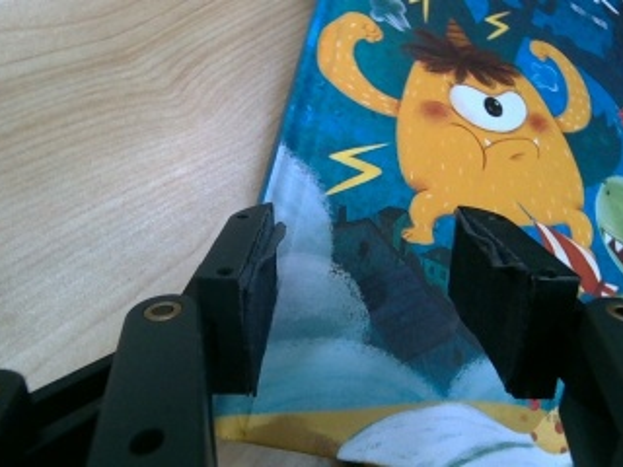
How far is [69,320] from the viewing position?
0.117 metres

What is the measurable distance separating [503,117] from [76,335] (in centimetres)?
16.2

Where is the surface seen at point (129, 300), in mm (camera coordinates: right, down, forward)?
(-52, 19, 123)

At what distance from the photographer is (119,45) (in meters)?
0.145

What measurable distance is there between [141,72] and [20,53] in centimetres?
3.5

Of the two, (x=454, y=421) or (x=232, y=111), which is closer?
(x=454, y=421)

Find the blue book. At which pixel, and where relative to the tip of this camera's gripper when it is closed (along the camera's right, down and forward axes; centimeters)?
[513, 146], offset (6.3, -3.4, 4.5)

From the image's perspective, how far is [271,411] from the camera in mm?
102

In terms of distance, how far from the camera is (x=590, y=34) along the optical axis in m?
0.194

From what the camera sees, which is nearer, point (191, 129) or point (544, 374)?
point (544, 374)

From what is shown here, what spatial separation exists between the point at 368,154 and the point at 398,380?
71 mm

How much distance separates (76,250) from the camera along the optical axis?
122mm

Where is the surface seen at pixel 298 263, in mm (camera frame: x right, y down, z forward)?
(-3, 8, 117)

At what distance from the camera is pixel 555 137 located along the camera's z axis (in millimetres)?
165

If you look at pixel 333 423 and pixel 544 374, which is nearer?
pixel 544 374

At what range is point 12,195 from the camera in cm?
12.1

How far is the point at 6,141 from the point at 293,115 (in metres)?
0.085

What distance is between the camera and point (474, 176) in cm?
14.4
